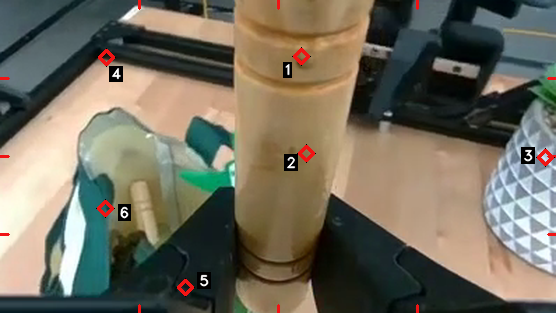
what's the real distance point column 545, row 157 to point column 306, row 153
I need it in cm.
38.7 centimetres
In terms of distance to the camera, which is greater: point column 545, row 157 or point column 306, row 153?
Point column 545, row 157
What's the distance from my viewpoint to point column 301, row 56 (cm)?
6.2 centimetres
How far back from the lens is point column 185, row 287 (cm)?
6.1 centimetres
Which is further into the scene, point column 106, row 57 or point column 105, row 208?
Point column 106, row 57
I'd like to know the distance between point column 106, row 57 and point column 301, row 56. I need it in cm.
63.8 centimetres
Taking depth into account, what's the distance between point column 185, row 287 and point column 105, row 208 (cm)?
24.2 centimetres
